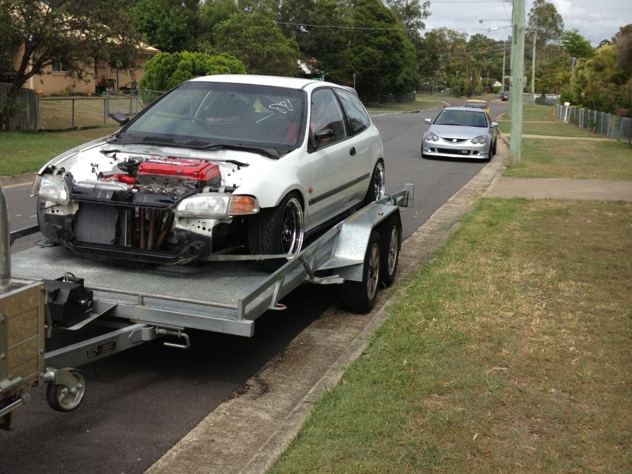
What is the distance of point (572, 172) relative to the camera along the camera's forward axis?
18074 mm

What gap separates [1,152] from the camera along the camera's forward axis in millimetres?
18308

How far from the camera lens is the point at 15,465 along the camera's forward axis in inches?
163

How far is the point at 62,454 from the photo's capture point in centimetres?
429

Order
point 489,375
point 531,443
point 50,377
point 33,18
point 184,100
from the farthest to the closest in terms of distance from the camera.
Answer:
point 33,18
point 184,100
point 489,375
point 531,443
point 50,377

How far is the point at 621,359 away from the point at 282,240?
2595mm

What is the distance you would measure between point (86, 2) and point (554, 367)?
21.7 metres

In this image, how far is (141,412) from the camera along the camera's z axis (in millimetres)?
4846

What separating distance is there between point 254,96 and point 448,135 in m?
15.1

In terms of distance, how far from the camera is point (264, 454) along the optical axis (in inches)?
164

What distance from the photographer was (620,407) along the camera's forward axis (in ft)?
15.8

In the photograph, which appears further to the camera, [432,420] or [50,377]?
[432,420]

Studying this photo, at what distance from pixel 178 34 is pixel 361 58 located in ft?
56.3

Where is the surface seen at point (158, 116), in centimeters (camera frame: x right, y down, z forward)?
(-139, -106, 691)

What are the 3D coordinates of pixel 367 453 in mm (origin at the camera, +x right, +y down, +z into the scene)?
(273, 1133, 4174)

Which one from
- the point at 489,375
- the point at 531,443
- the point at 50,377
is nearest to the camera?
the point at 50,377

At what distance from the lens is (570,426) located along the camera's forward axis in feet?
14.9

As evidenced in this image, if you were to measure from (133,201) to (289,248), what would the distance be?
141cm

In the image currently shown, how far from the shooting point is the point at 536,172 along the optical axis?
59.5 ft

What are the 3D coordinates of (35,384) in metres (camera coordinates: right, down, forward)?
(-1.22, 0.64, 3.48)

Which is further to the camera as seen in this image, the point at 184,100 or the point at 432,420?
the point at 184,100

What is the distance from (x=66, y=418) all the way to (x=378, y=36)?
67.3 m

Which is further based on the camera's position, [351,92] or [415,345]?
[351,92]
